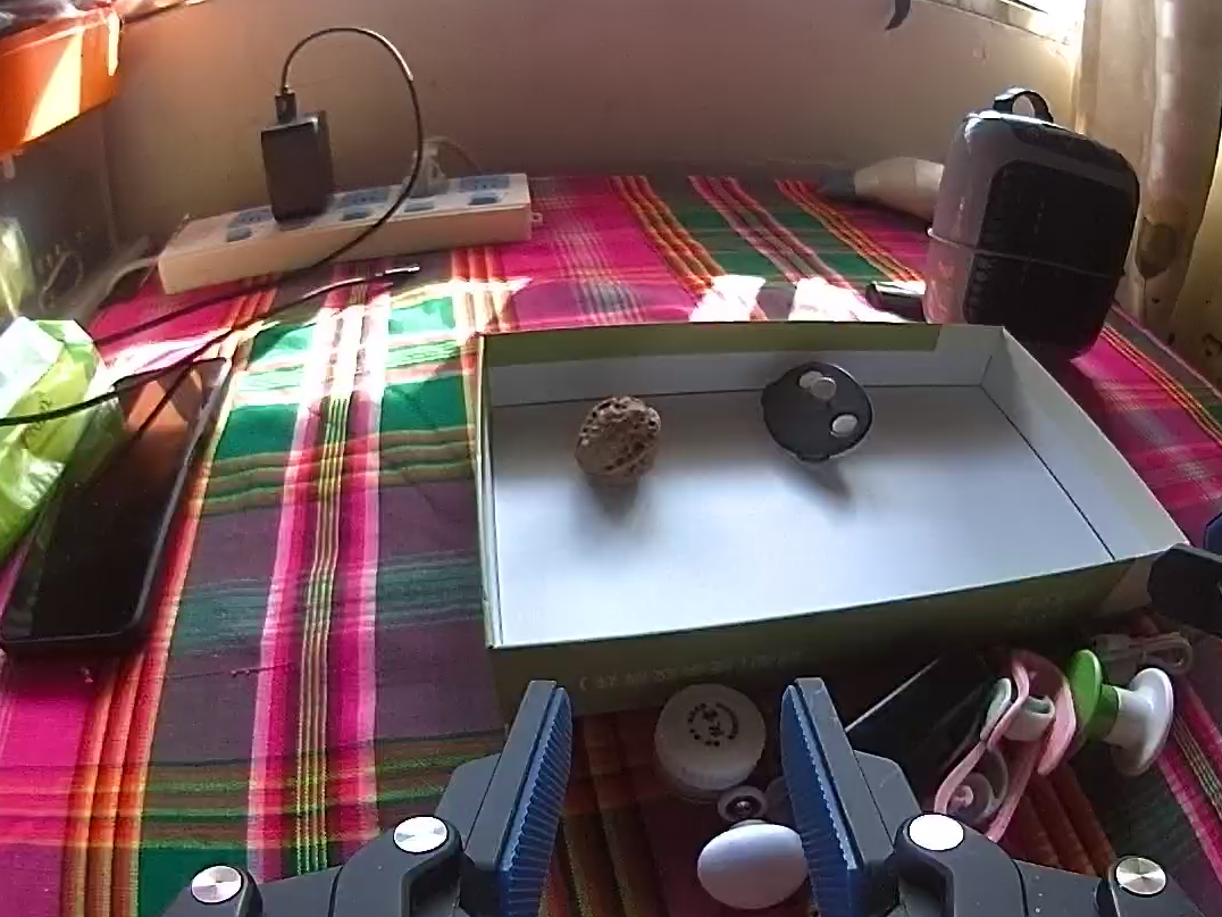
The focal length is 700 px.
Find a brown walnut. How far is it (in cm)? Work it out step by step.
Location: (619, 439)
Edges: (604, 487), (632, 396)
Size in pixels = √((632 - 604)² + (487 - 396)²) = 95 px
Real size ≈ 3.2 cm
Depth = focal length × real size / size in pixels = 700 × 3.2 / 95 = 23.6 cm
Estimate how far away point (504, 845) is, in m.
0.077
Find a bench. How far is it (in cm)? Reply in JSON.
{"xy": [242, 748], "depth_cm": 16.3}
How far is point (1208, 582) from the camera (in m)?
0.131
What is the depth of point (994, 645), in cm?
20.5
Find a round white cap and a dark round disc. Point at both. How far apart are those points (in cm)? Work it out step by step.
Round white cap: at (709, 736), depth ≈ 16.4 cm
Dark round disc: at (817, 413), depth ≈ 26.4 cm
Difference in the image plane ≈ 10.5 cm
Depth difference = 26.4 - 16.4 = 10.0 cm
Straight-line distance = √(difference in the image plane² + depth difference²) = √(10.5² + 10.0²) = 14.5 cm
